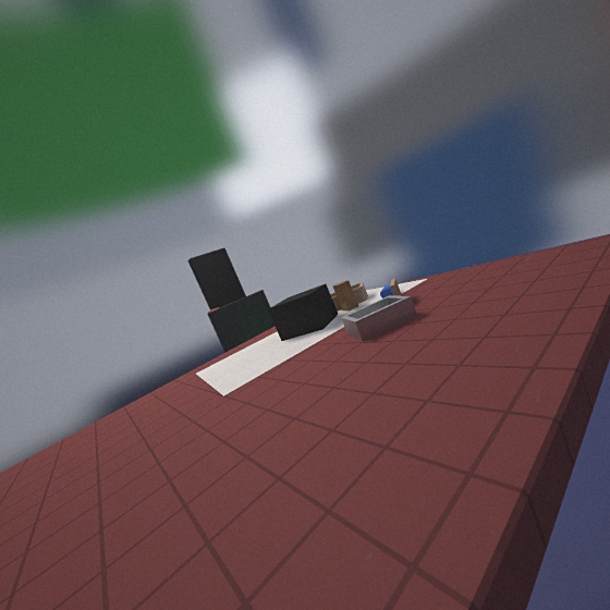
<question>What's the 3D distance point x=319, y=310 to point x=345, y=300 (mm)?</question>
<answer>78 mm.</answer>
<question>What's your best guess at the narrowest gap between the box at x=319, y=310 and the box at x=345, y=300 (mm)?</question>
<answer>16 mm.</answer>
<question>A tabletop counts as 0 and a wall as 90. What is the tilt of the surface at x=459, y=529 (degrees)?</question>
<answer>0 deg.</answer>
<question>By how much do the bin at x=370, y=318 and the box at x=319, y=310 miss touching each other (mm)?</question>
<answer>99 mm.</answer>
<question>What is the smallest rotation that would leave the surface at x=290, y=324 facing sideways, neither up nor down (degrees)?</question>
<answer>0 deg.</answer>
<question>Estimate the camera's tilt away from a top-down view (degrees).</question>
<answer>83 deg.</answer>
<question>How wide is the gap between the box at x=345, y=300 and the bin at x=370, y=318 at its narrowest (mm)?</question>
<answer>151 mm.</answer>
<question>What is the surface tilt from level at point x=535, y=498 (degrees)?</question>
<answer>90 deg.</answer>
